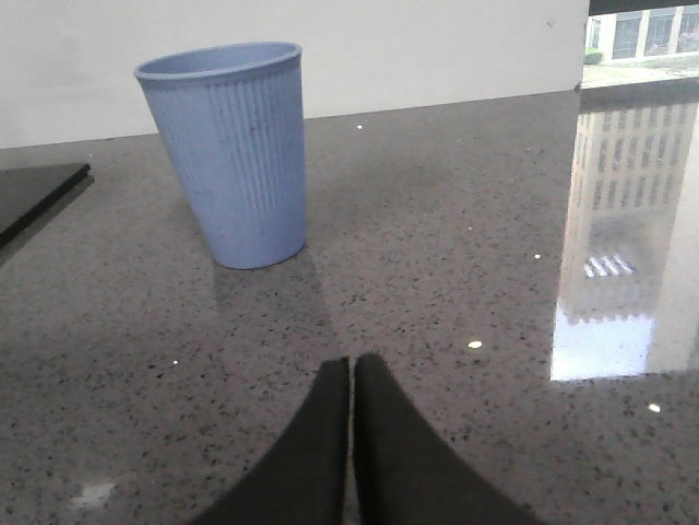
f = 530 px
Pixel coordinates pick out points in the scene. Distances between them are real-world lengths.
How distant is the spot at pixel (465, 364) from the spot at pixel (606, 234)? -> 13.3 centimetres
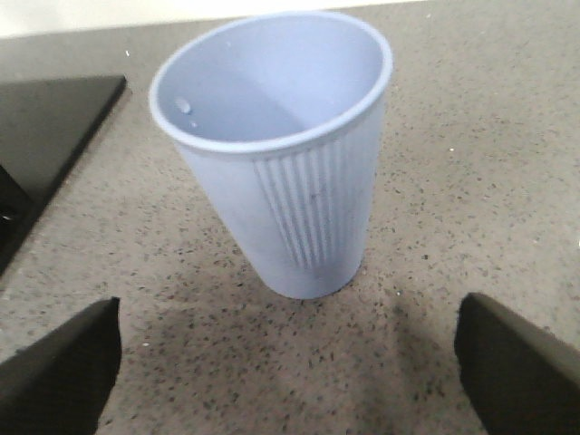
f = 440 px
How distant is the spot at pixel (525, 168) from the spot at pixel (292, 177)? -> 16.9 centimetres
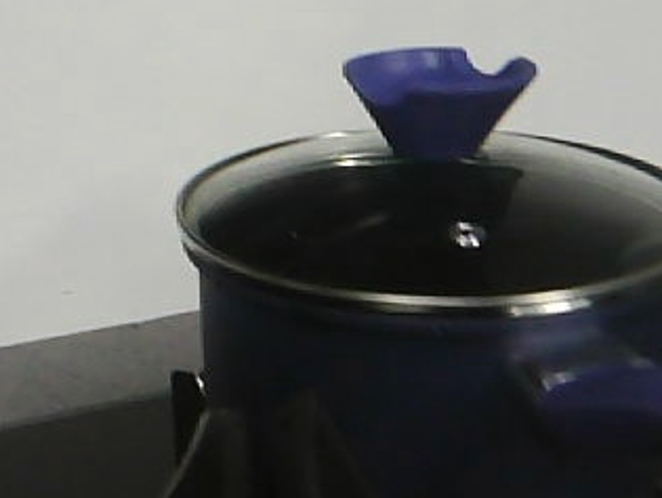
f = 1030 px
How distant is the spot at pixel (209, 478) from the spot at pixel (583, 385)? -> 17.5 centimetres
